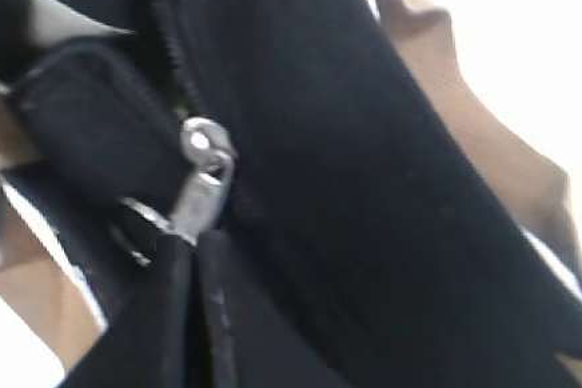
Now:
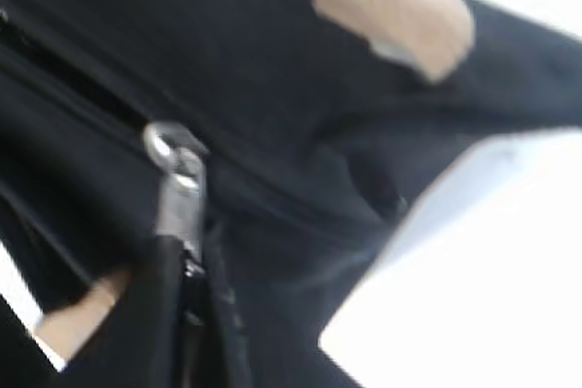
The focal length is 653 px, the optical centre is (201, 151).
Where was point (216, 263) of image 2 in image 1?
on the gripper
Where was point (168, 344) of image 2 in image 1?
on the gripper
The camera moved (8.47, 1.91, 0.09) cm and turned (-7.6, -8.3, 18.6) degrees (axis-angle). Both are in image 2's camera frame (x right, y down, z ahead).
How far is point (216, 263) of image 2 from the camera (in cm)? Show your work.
Match in image 1: it moves with the camera, so can't triangulate
Estimated depth ≈ 10.4 cm
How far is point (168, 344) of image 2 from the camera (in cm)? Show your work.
Match in image 1: it moves with the camera, so can't triangulate
Estimated depth ≈ 8.3 cm
